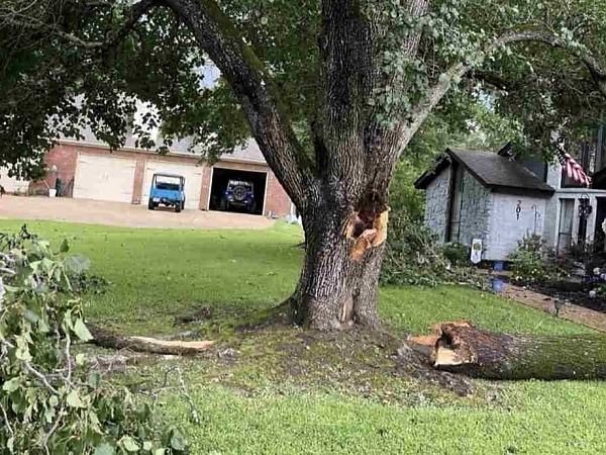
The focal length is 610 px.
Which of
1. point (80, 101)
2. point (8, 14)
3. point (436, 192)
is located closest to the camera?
point (8, 14)

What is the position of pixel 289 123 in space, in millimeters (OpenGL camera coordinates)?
(-129, 978, -5738)

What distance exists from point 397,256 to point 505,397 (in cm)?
759

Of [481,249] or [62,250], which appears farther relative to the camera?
[481,249]

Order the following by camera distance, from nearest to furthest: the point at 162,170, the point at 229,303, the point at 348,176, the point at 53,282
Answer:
the point at 53,282, the point at 348,176, the point at 229,303, the point at 162,170

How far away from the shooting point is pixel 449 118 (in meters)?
10.9

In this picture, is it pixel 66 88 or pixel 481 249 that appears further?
pixel 481 249

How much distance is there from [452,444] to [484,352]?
1582 mm

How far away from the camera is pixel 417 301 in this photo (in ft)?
30.7

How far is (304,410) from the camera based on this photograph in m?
3.93

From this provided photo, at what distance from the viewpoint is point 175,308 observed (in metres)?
7.45

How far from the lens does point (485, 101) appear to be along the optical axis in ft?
35.2

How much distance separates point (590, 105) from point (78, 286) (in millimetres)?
7440

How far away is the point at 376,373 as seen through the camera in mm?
4820

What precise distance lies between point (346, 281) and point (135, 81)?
505 cm

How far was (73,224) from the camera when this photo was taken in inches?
764

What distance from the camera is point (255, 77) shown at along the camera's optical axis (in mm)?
5609

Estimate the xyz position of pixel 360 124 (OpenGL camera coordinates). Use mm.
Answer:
(512, 920, -5449)

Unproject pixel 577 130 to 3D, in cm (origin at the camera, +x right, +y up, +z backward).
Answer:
(420, 148, -930)

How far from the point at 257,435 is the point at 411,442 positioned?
2.92ft

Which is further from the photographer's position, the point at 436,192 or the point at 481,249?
the point at 436,192

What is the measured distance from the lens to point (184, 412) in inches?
147

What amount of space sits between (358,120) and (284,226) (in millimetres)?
21389
